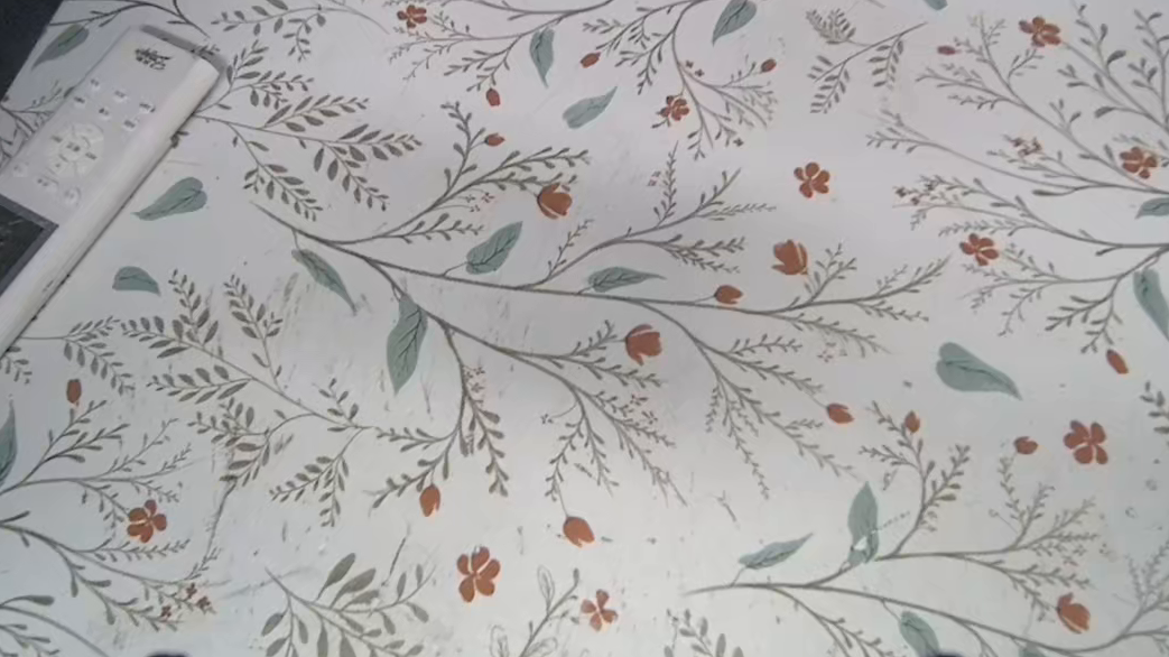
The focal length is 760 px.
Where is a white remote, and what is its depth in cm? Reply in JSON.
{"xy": [24, 234], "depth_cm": 32.1}
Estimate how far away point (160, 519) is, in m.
0.286
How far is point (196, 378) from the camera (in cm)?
30.9
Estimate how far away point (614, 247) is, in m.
0.329
